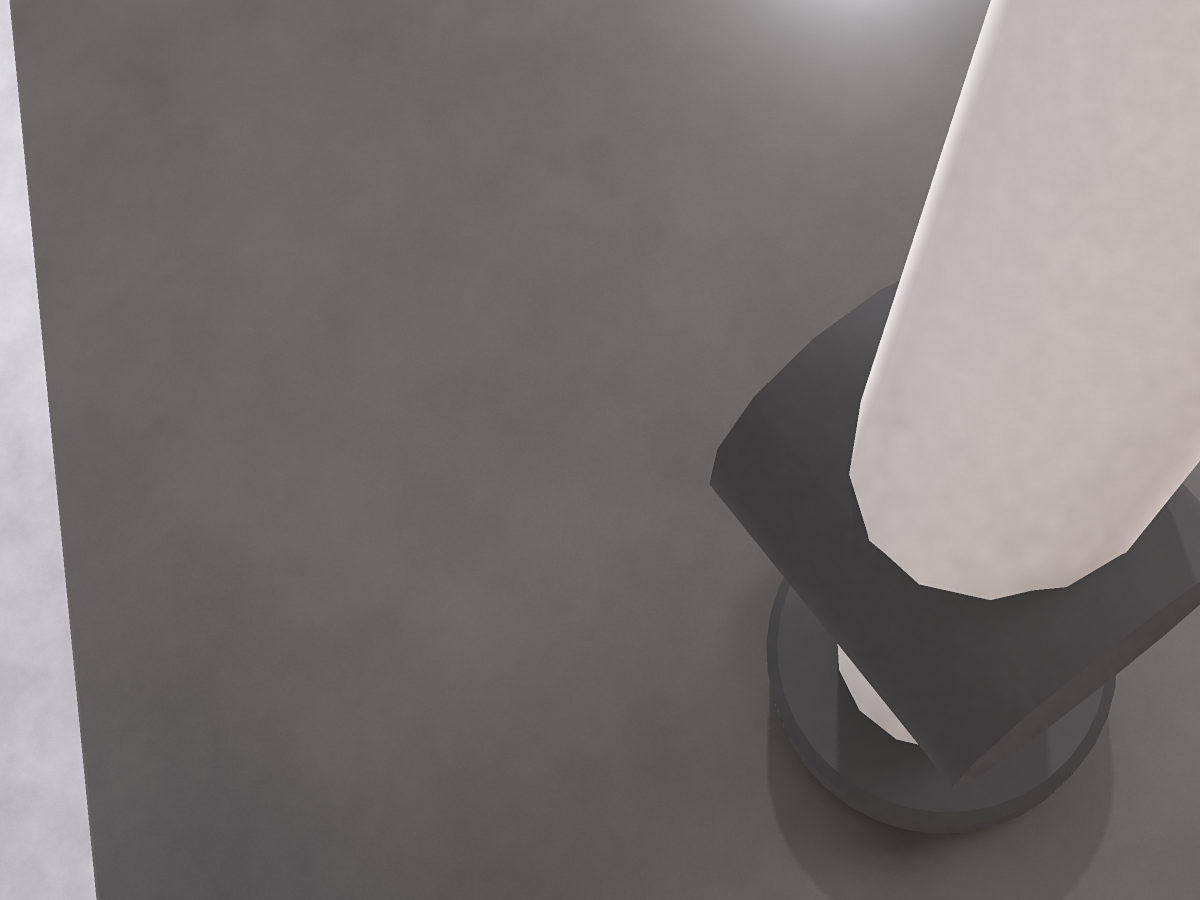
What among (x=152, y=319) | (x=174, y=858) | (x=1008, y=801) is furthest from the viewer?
(x=152, y=319)

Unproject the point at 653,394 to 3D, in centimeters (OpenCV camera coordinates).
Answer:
(2.1, -2.2, 62.7)

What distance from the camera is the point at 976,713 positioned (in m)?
0.357

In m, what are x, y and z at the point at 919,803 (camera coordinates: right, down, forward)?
(0.107, 0.118, 0.526)

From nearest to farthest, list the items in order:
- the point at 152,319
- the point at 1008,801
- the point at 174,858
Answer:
the point at 1008,801, the point at 174,858, the point at 152,319

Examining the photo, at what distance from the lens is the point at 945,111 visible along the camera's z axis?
0.648 metres

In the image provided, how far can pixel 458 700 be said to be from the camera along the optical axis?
0.598 metres

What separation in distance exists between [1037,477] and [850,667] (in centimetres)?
21.1

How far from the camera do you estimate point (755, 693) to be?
1.908 ft

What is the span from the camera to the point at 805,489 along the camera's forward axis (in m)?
0.378

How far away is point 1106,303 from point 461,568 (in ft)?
1.311

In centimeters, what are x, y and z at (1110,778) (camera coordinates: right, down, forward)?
(17.9, 11.5, 55.3)

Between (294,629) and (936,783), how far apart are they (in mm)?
252

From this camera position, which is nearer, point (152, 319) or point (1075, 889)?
point (1075, 889)

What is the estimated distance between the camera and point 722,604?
23.40 inches

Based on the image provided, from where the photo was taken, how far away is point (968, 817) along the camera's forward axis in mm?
524

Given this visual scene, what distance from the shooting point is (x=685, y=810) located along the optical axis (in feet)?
1.875

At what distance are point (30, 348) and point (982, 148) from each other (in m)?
1.298

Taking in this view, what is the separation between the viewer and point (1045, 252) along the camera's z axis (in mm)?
244

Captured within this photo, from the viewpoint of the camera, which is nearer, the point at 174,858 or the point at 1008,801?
the point at 1008,801

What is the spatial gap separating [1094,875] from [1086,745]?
5.2 cm

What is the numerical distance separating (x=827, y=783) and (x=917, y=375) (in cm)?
27.4

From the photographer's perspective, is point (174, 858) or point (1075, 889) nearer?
point (1075, 889)
